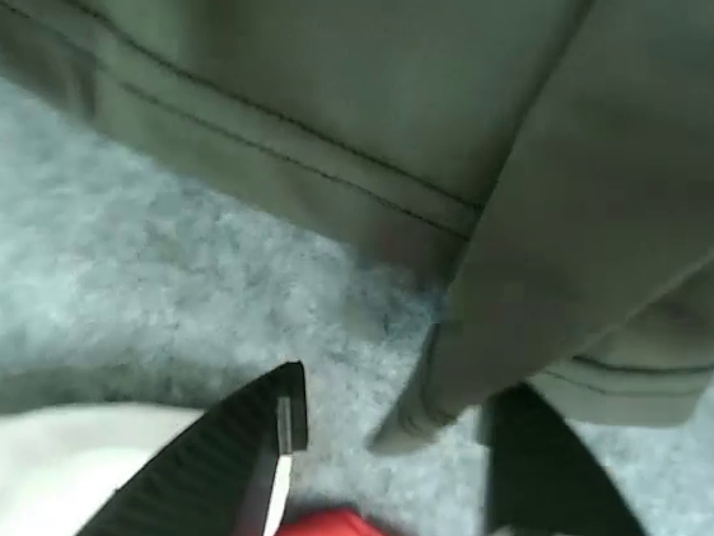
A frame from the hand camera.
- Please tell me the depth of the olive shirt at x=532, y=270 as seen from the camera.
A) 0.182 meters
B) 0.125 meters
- B
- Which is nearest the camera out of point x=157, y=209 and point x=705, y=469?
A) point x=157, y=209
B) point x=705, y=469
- A
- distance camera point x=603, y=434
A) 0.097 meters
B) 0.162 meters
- B
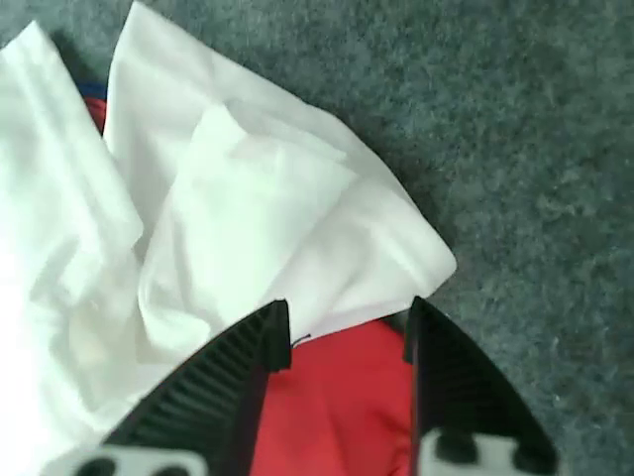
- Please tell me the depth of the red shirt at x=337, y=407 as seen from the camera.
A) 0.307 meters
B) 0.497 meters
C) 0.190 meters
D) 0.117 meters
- C
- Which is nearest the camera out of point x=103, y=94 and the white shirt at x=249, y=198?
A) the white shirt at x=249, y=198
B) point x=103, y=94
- A
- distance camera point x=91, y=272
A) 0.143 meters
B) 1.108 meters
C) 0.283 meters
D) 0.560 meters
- A
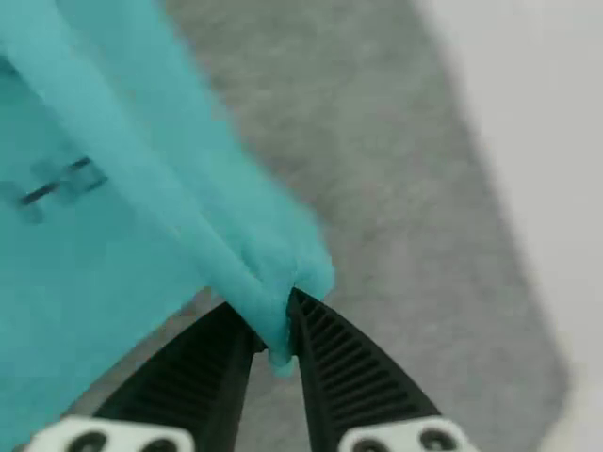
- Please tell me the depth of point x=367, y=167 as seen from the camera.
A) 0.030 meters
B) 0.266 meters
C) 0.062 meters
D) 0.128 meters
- B
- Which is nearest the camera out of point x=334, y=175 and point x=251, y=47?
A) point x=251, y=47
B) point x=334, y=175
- A
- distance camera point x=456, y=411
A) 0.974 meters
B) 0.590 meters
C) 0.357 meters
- C
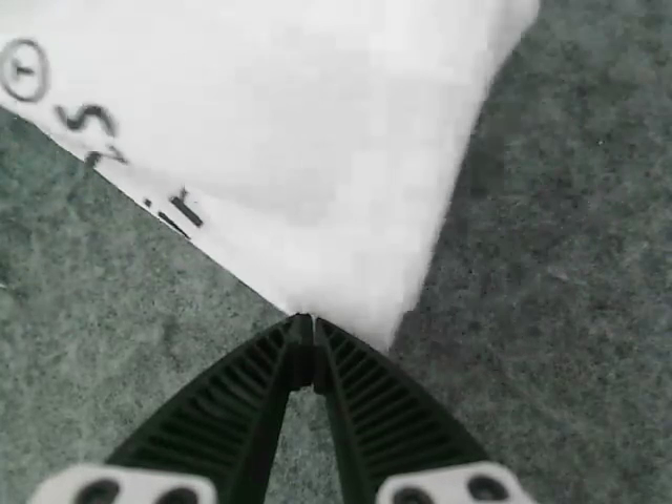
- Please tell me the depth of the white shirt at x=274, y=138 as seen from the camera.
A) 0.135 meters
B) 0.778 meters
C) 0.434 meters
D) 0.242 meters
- A
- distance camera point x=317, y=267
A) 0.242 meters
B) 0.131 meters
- B
